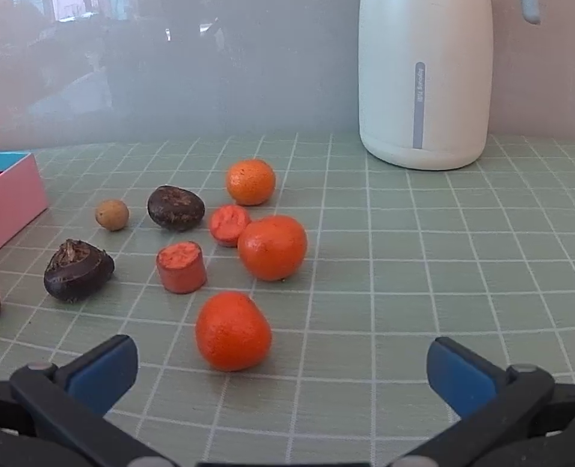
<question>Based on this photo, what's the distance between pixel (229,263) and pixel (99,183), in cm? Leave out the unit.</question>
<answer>21.3</answer>
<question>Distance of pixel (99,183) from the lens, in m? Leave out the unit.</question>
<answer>0.438</answer>
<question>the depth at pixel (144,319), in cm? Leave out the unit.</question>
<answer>26.9</answer>
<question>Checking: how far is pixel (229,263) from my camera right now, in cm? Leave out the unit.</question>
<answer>31.2</answer>
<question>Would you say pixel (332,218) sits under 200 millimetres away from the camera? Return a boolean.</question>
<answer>False</answer>
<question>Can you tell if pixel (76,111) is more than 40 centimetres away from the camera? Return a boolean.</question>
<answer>True</answer>
